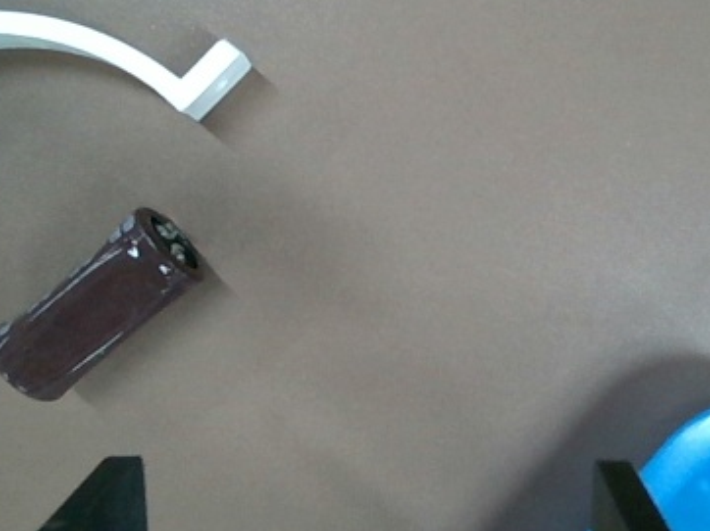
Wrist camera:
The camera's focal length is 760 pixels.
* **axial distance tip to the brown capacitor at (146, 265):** 6.4 centimetres
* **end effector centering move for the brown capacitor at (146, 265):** Left: 7.0 centimetres, then up: 4.1 centimetres
